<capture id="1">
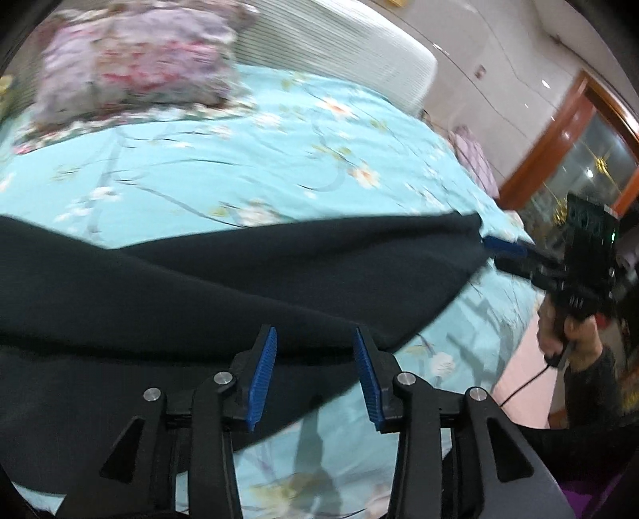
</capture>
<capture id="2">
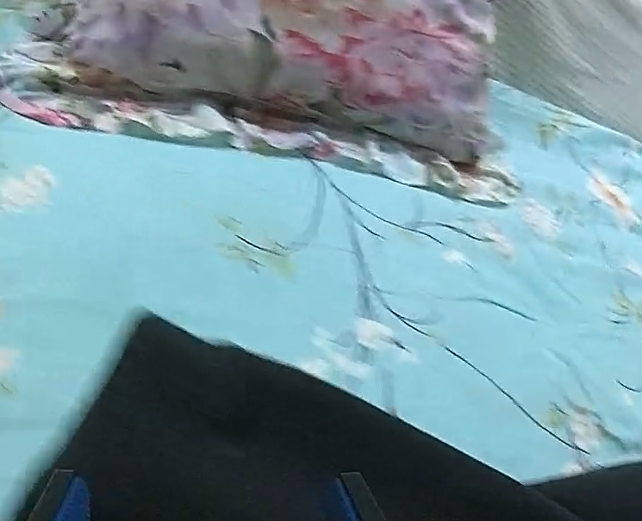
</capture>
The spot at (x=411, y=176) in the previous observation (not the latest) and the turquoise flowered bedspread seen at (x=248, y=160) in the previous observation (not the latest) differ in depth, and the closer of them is the turquoise flowered bedspread seen at (x=248, y=160) in the previous observation (not the latest).
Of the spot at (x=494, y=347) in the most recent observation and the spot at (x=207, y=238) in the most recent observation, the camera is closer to the spot at (x=207, y=238) in the most recent observation.
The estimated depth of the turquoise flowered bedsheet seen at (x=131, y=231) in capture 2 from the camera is 0.274 metres.
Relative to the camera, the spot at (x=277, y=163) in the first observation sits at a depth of 0.309 metres.
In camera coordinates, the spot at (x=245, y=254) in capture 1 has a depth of 0.183 metres.
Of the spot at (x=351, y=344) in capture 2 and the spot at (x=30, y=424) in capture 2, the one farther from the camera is the spot at (x=351, y=344) in capture 2.
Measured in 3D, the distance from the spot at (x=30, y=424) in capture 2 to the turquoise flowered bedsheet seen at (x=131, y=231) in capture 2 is 0.124 metres.
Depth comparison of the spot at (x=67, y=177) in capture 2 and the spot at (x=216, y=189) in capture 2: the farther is the spot at (x=216, y=189) in capture 2.
